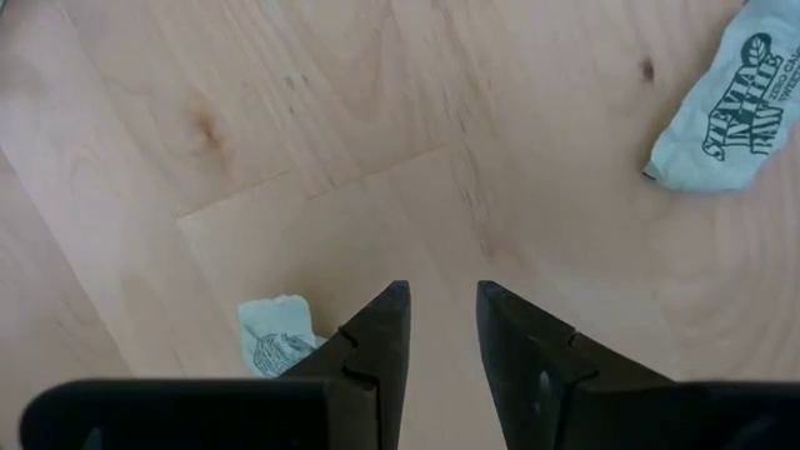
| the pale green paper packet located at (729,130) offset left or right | Right by 3.5 inches. |
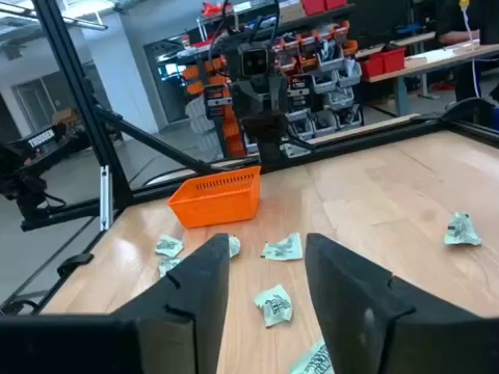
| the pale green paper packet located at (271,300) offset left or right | Right by 1.1 inches. |
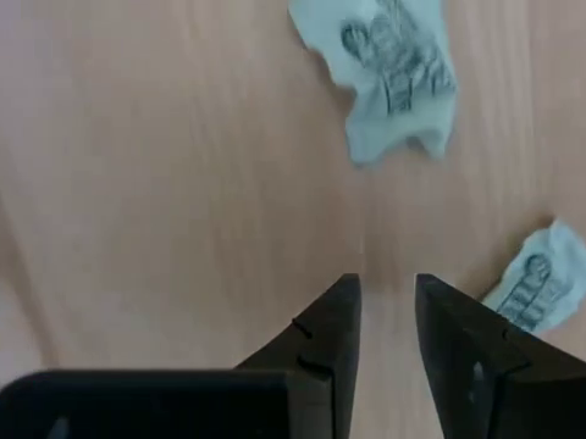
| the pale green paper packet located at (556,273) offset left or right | Right by 2.1 inches. |
